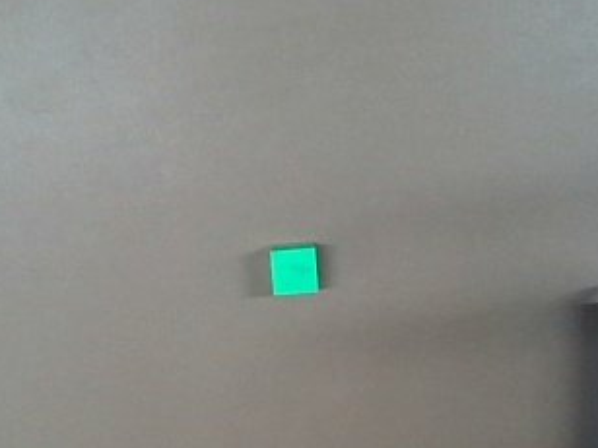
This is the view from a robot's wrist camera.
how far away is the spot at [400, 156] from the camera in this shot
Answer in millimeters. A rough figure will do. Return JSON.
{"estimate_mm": 607}
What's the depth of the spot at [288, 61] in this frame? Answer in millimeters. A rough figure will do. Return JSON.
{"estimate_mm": 596}
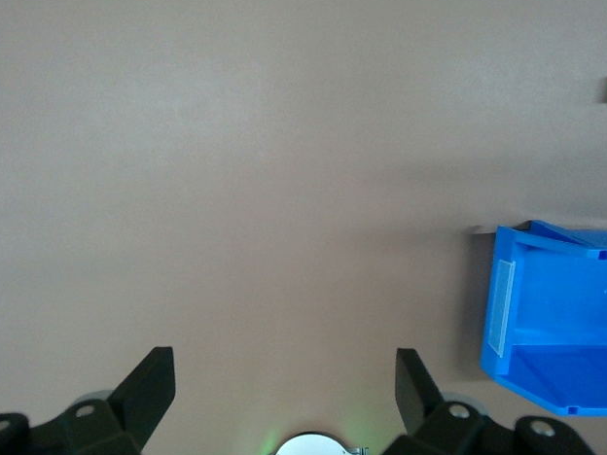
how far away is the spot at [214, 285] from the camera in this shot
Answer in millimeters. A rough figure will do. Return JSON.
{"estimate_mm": 632}
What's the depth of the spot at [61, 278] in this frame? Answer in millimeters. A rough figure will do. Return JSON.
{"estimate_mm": 639}
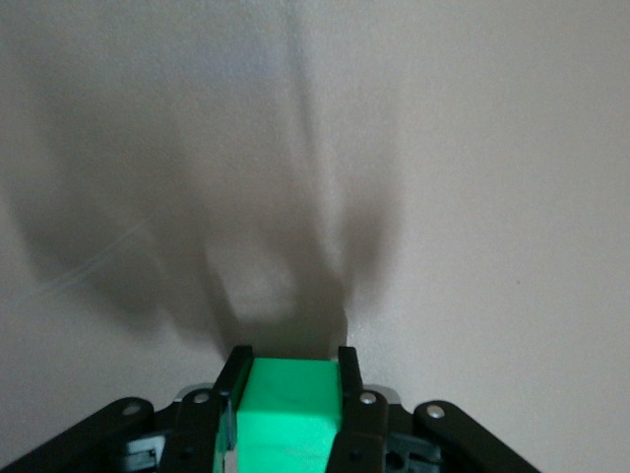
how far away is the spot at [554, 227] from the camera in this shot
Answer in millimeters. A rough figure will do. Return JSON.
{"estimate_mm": 157}
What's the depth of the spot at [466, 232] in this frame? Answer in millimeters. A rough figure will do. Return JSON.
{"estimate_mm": 154}
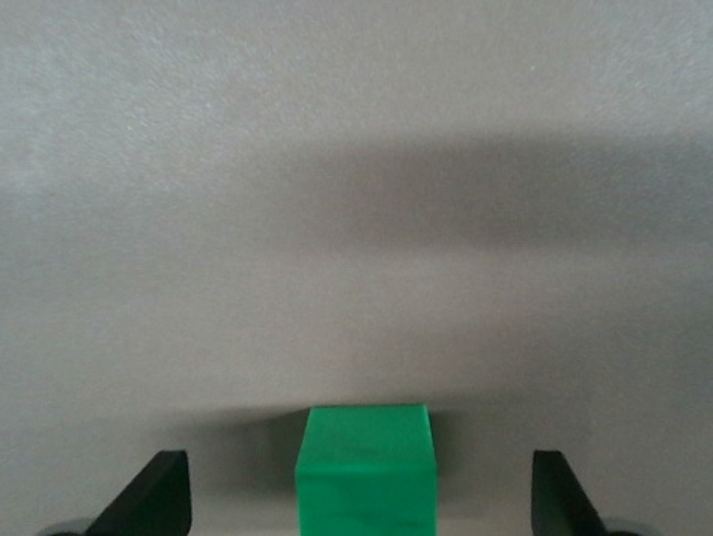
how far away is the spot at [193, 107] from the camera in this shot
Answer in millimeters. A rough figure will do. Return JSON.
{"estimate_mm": 157}
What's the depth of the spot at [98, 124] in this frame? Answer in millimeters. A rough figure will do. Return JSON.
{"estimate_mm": 160}
